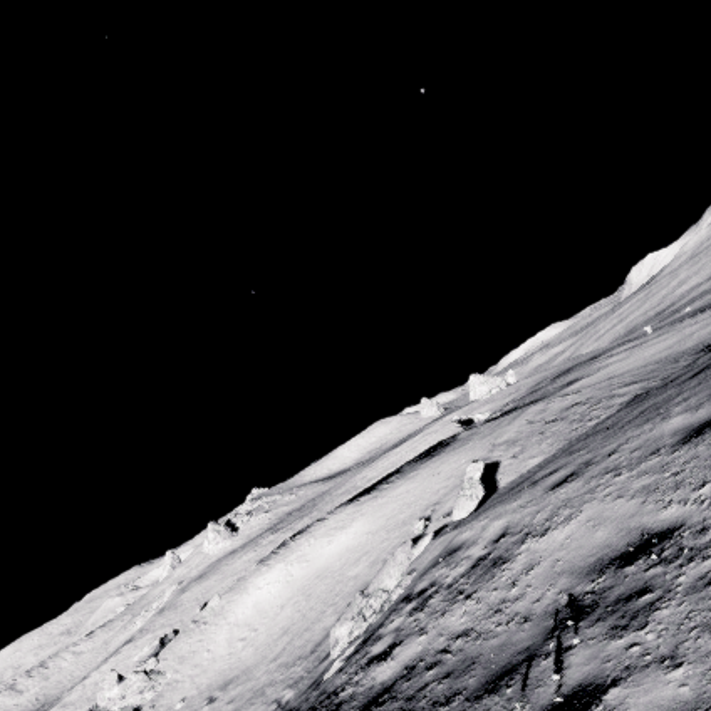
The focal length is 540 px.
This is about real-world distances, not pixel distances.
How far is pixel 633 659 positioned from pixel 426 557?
6463 millimetres

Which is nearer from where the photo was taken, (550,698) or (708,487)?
(550,698)

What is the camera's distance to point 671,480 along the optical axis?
5.69m

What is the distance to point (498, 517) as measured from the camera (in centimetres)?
836

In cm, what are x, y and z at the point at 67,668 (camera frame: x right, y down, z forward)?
(-2827, 3123, 5267)

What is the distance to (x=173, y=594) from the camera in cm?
4971

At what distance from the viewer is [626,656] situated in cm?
365

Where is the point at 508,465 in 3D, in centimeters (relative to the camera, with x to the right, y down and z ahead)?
(383, 280, 1290)

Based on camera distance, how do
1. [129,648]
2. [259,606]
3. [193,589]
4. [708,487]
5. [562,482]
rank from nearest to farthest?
[708,487]
[562,482]
[259,606]
[129,648]
[193,589]

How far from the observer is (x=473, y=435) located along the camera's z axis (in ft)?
57.3

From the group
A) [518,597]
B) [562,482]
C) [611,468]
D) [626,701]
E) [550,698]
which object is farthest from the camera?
[562,482]

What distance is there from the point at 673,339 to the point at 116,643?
52930 millimetres

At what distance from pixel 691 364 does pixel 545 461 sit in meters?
3.90

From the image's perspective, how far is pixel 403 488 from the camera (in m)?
17.5

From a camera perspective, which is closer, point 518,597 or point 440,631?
point 518,597

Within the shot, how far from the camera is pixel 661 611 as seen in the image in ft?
12.7

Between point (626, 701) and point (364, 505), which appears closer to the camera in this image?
point (626, 701)

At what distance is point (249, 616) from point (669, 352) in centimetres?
1583

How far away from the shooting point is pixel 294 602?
616 inches

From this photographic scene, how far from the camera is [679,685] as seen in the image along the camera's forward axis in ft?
9.96

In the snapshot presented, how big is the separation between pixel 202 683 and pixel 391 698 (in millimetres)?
12490

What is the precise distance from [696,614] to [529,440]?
10.1m

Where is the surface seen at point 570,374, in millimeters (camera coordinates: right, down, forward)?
(9588, 989, 23185)
